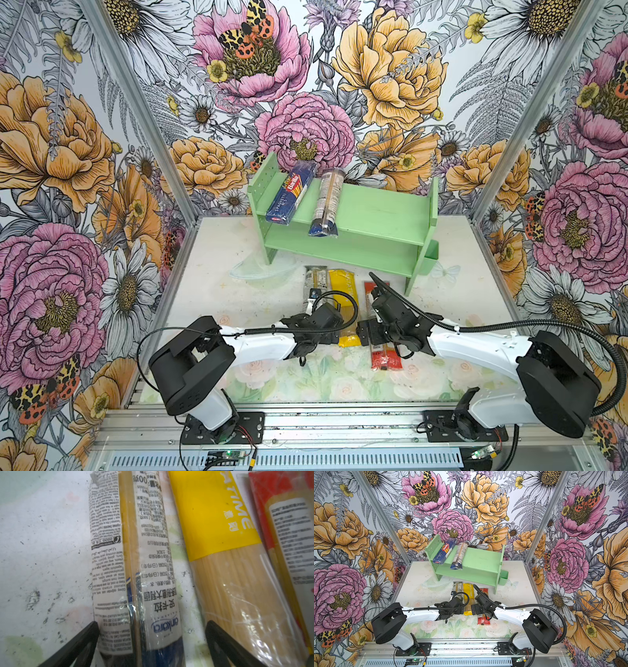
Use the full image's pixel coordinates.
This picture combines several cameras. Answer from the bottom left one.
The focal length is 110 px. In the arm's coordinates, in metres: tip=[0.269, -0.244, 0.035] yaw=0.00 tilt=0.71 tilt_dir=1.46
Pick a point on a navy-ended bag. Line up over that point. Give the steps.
Navy-ended bag: at (135, 572)
Going straight down, the gripper lands at: (152, 629)
Offset right in the image ≈ -0.014 m
Offset up in the image ≈ 0.043 m
Image right, in the arm's axes = (cos(yaw), sin(yaw)) = (cos(0.00), sin(0.00)) = (1.000, 0.000)
Image up, in the arm's axes = (-sin(yaw), cos(yaw)) = (0.000, 1.000)
Move = offset right × image right + offset up × image up = -0.014 × (1.000, 0.000) + 0.043 × (0.000, 1.000) = (-0.014, 0.043) m
Goal = tip + move = (0.269, -0.244) + (-0.014, 0.043) = (0.255, -0.201) m
Distance to move = √((-0.014)² + 0.043²) = 0.045 m
Lined up before moving (within 0.02 m)? 0.045 ≥ 0.02, so no
